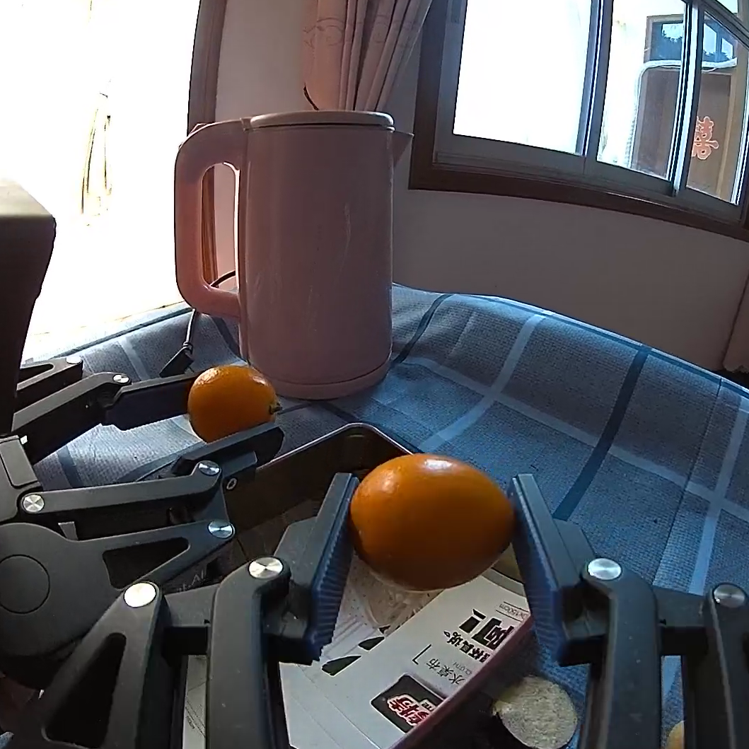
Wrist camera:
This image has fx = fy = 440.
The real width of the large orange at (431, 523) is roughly thirty-seven millimetres.
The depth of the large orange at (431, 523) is ninety-one millimetres.
